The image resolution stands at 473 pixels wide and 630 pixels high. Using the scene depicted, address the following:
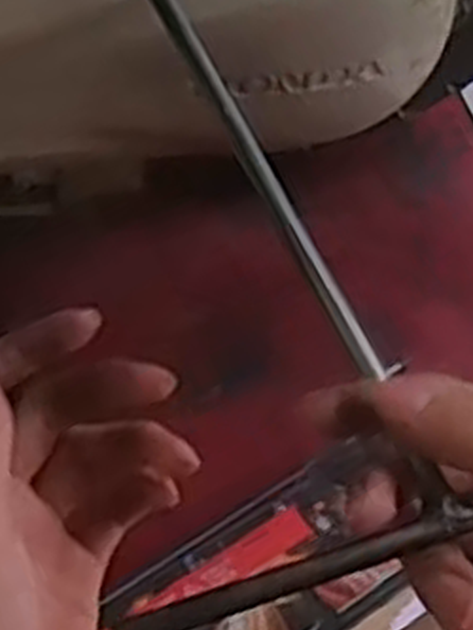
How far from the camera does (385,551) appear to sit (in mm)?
283

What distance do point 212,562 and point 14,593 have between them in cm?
26.9

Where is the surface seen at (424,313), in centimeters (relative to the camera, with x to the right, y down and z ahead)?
(12.6, -0.1, 76.8)

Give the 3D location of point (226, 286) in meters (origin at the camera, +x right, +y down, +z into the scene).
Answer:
(-0.007, -0.019, 0.789)

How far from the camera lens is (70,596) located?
37.6 cm

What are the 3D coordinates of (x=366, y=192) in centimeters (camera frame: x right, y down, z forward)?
(9.2, -8.7, 81.5)

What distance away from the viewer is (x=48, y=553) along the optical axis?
374 millimetres

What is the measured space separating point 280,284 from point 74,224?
0.14 m

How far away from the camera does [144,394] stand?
0.36 meters

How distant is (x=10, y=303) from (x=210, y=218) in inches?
5.64

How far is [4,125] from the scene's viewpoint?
1.579ft

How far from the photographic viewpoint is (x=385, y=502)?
11.23 inches

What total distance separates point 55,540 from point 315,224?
45.9 cm

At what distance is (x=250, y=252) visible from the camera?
78.5 cm

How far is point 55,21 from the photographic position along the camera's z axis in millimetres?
464

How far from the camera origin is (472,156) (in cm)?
83.5
